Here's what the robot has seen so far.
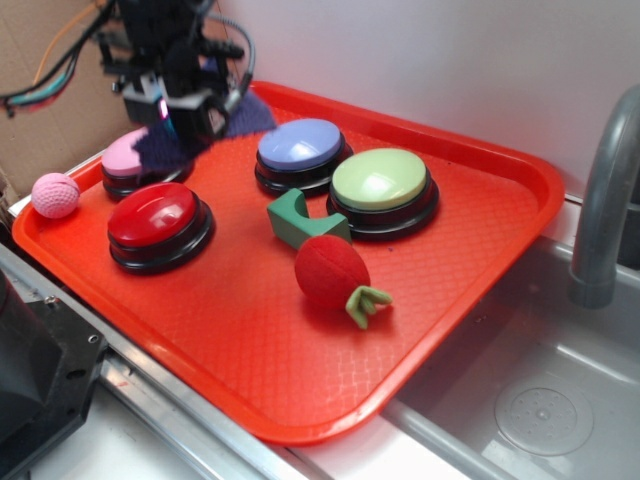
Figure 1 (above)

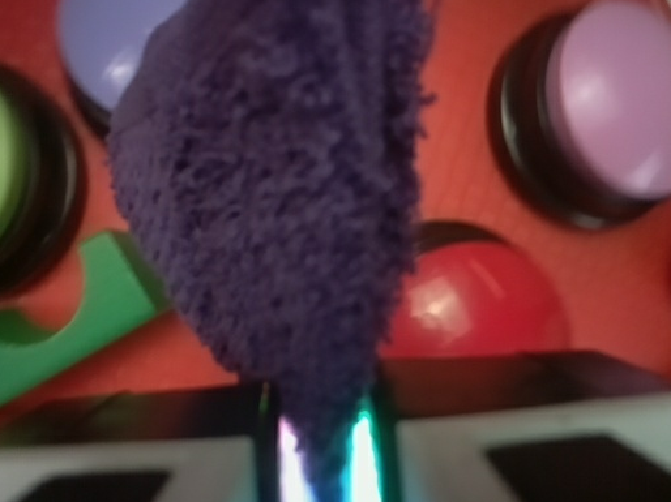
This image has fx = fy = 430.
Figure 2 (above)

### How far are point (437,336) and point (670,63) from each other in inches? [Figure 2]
4.9

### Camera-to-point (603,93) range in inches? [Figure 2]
5.4

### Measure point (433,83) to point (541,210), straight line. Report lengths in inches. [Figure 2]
2.6

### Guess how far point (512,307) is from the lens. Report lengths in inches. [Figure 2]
5.5

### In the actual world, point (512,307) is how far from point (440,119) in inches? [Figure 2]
3.1

